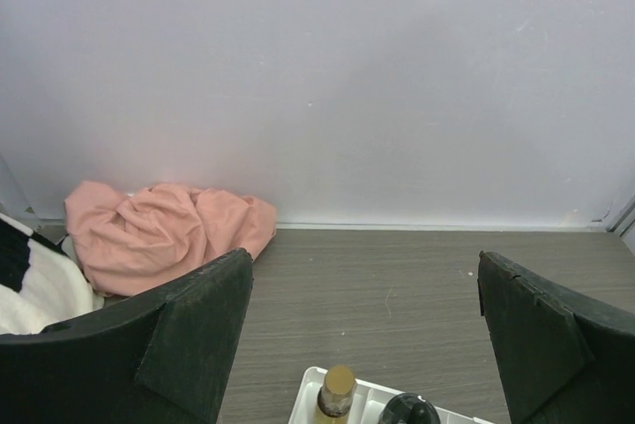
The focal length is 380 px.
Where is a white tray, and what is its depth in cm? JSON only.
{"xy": [372, 397], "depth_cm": 48.3}
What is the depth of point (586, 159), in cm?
71.7
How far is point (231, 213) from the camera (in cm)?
58.2
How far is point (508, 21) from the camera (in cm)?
51.9
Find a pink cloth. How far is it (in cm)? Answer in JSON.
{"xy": [149, 234], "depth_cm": 51.9}
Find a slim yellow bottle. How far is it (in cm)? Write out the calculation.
Position in the image: (339, 388)
Edges: (319, 392), (351, 400)
Size in the image = sqrt((351 - 319)^2 + (400 - 392)^2) = 33 px
Real size ≈ 3.3 cm
Distance from the camera = focal length * real size / size in the image = 380 * 3.3 / 33 = 38.0 cm
